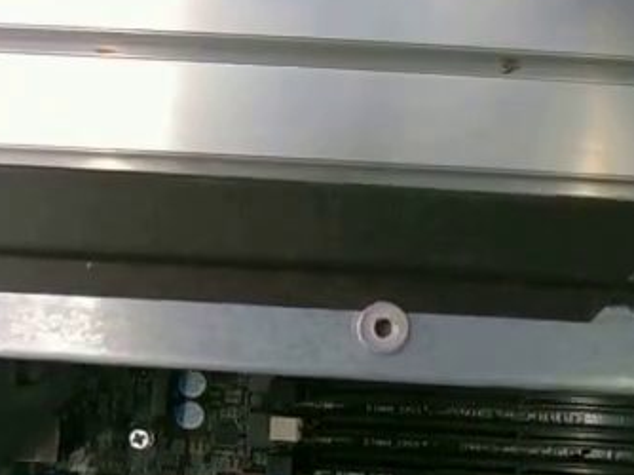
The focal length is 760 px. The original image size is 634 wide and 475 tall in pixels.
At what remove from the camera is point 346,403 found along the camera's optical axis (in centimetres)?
21.6

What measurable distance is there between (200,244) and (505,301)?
30 millimetres

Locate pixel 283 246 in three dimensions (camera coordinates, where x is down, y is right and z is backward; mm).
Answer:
(1, -3, -72)

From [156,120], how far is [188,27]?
0.033 meters

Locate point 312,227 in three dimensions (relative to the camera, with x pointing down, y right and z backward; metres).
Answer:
(-0.001, -0.001, -0.072)

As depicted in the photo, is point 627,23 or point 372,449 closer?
point 372,449

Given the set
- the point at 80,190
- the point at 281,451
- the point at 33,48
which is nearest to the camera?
the point at 80,190

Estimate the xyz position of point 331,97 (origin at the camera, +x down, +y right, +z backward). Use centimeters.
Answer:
(-4.6, 0.4, -25.2)

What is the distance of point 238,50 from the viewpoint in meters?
0.252

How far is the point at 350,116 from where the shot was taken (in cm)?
25.2

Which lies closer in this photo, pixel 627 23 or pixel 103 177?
pixel 103 177

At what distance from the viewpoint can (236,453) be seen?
21.5cm

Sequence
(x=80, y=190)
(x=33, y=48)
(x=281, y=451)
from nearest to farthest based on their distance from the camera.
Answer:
(x=80, y=190)
(x=281, y=451)
(x=33, y=48)

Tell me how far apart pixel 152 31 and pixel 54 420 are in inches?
5.13

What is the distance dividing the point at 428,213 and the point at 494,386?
1.8 centimetres

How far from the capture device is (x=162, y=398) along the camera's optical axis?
21.6cm

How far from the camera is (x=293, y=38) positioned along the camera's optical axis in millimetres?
253

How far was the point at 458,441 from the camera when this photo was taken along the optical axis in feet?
0.715

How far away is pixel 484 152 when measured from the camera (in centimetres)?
25.3

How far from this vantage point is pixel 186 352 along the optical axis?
72 millimetres

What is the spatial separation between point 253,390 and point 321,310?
0.500 feet

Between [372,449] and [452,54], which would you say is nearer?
[372,449]
